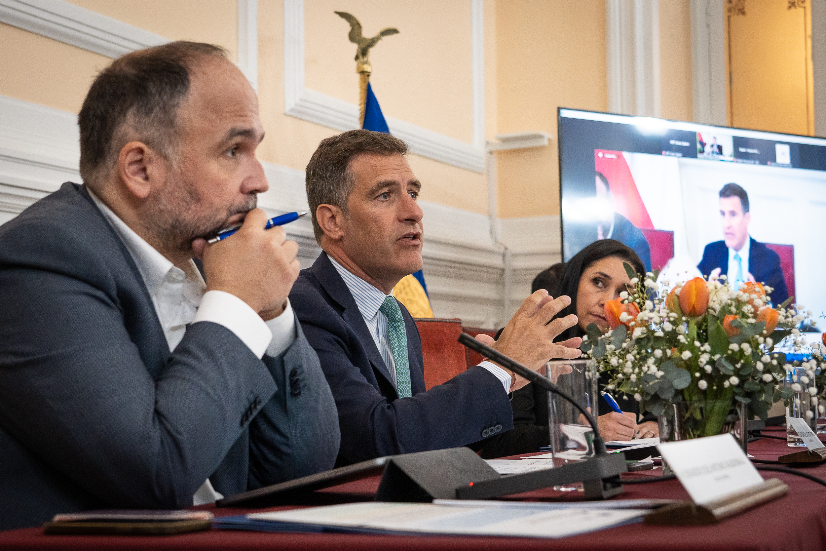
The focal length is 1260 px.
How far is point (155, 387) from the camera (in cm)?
117.4
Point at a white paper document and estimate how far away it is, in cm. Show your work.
Position in the image: (458, 518)
Edges: (247, 515), (640, 518)
Apparent span = sqrt((640 - 247)^2 + (518 - 515)^2) = 393 px
True span ≈ 30.5 cm
Distance from the camera = focal length * true span / apparent span = 1260 * 30.5 / 393 = 97.8 cm
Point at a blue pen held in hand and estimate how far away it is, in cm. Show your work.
Position in the image: (268, 225)
Edges: (206, 240), (306, 212)
Apparent span = sqrt((306 - 206)^2 + (240 - 212)^2) = 104 px
True span ≈ 11.7 cm
Distance from the camera = focal length * true span / apparent span = 1260 * 11.7 / 104 = 141.8 cm
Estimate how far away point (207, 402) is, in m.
1.17
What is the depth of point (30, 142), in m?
1.98
